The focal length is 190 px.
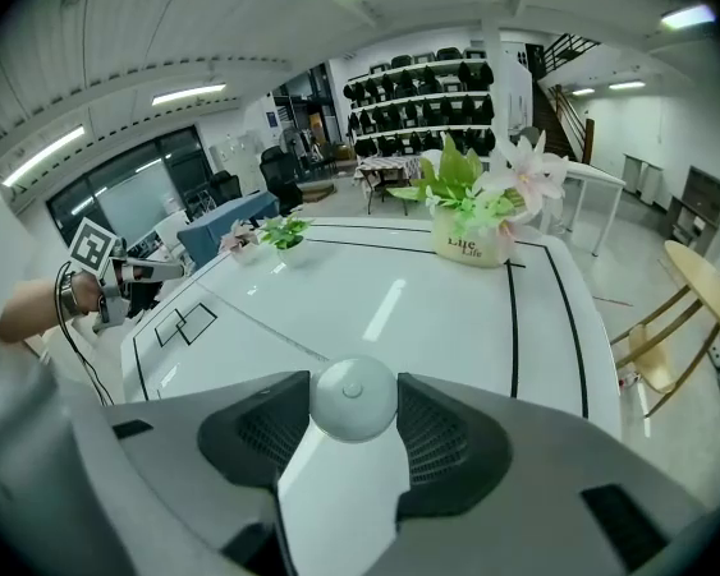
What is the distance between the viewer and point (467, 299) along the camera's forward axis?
0.730 feet

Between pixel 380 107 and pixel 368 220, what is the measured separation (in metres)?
2.833

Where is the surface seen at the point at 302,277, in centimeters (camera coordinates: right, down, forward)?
(-9.9, -1.7, 32.2)

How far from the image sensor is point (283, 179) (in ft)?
6.904

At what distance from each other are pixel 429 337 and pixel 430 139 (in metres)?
2.934

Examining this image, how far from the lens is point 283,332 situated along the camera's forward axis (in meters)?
0.239

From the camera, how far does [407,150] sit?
235.4cm

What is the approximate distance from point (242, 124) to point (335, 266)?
5510 mm

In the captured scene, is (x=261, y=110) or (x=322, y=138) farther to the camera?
(x=322, y=138)

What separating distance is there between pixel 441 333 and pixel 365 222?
12.91 inches

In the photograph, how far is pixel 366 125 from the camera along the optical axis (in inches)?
90.99

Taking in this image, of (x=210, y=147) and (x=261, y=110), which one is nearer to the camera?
(x=210, y=147)

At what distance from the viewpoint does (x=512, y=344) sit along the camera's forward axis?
16.7cm

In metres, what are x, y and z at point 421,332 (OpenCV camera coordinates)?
(0.067, 0.049, 0.204)

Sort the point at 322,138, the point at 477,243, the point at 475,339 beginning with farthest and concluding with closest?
the point at 322,138 > the point at 477,243 > the point at 475,339

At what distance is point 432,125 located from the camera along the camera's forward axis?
198.1 cm

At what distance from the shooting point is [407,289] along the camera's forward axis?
256 millimetres
